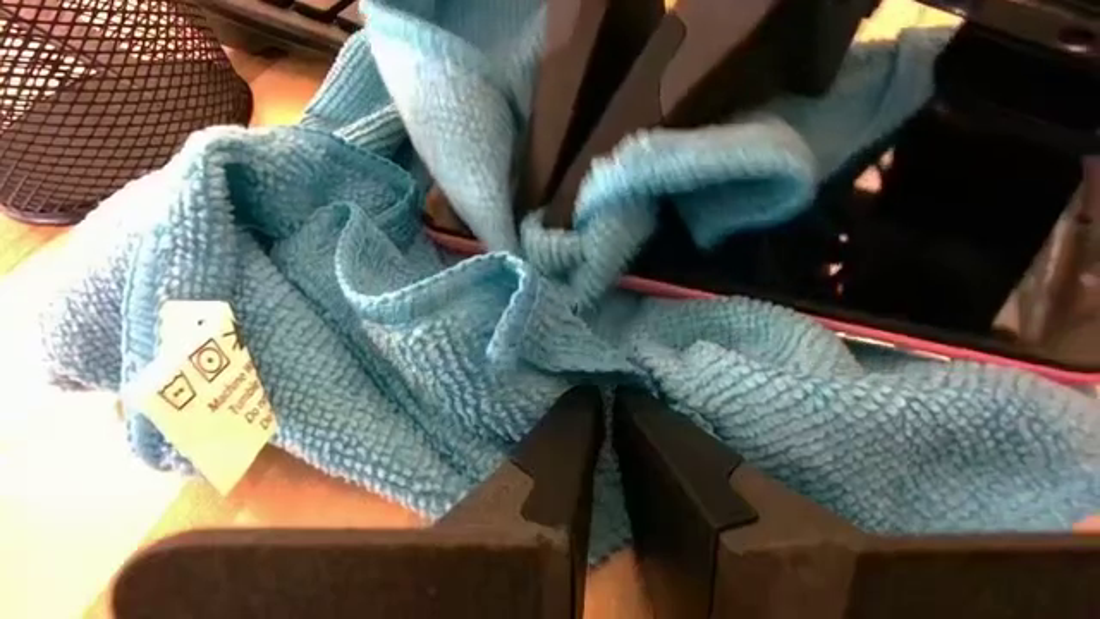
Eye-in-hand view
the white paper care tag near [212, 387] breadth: 24mm
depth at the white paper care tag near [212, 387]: 95mm
